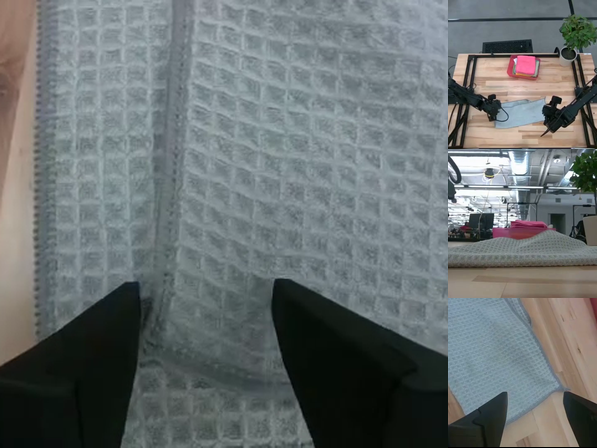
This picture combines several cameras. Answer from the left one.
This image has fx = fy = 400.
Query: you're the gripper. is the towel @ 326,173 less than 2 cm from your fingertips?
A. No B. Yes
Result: A
